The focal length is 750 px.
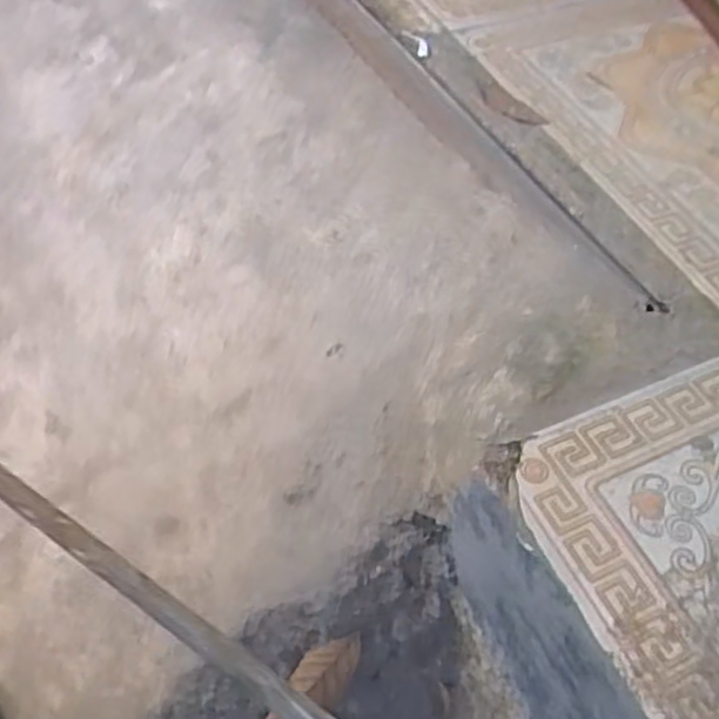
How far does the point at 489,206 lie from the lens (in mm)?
572

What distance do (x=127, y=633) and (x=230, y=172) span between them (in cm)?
40.7

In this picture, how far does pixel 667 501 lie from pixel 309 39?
0.55 m

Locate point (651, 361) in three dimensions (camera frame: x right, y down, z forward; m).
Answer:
(0.181, 0.001, 0.466)

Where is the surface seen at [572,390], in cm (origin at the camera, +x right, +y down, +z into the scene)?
(12.8, 1.9, 45.1)

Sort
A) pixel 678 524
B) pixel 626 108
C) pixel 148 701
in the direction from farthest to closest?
1. pixel 626 108
2. pixel 148 701
3. pixel 678 524

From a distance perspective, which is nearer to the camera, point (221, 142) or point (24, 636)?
point (24, 636)

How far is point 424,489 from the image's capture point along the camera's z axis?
0.48 m

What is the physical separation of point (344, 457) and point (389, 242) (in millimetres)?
175

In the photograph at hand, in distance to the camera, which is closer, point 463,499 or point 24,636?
point 463,499

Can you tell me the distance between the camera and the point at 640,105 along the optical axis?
0.65 meters

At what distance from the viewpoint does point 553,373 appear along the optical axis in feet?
1.52

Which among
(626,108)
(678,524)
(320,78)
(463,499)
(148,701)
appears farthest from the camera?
(320,78)

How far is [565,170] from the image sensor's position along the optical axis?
579mm

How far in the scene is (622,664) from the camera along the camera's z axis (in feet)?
1.15

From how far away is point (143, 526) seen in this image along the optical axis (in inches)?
22.03

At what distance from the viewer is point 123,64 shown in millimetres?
837

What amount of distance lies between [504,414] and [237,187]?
0.36 metres

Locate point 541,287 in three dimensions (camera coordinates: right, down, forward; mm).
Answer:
(126, -50, 519)

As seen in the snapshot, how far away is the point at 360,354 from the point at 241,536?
0.16 m

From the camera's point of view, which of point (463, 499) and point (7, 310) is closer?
point (463, 499)

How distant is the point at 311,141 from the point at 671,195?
1.007 feet

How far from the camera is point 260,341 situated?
0.59m
